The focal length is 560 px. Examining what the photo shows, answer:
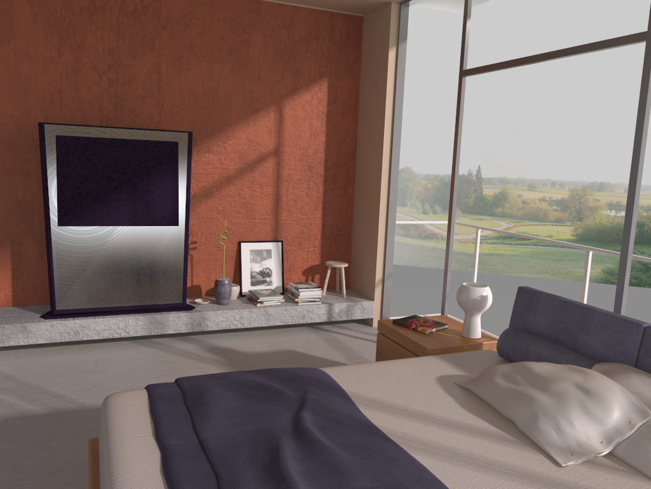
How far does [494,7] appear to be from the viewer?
20.6 metres

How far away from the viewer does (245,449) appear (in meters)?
2.04

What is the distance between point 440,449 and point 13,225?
423 cm

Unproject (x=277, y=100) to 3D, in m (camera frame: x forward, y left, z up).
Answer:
(5.60, 0.48, 1.43)

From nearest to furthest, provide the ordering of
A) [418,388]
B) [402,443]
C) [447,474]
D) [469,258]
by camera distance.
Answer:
[447,474] → [402,443] → [418,388] → [469,258]

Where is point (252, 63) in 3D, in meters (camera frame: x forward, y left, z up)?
(5.45, 0.71, 1.74)

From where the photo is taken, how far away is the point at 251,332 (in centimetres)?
539

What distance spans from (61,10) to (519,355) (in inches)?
177

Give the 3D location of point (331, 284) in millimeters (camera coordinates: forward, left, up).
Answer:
(6144, -66, -440)

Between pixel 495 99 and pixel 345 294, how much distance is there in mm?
17404

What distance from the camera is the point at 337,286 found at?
6009mm

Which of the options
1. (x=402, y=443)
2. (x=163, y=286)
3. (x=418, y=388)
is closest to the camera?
(x=402, y=443)

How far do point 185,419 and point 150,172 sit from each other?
9.87 ft

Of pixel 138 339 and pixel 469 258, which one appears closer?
pixel 138 339

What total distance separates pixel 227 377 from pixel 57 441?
49.8 inches

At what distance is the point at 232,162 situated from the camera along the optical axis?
552 cm

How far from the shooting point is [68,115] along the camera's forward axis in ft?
16.1

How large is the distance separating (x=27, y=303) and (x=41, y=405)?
163cm

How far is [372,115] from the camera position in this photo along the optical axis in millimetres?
5678

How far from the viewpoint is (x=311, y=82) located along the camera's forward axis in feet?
18.7

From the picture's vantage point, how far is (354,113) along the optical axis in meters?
5.95

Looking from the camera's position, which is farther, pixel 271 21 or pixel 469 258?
pixel 469 258

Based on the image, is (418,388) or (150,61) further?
(150,61)
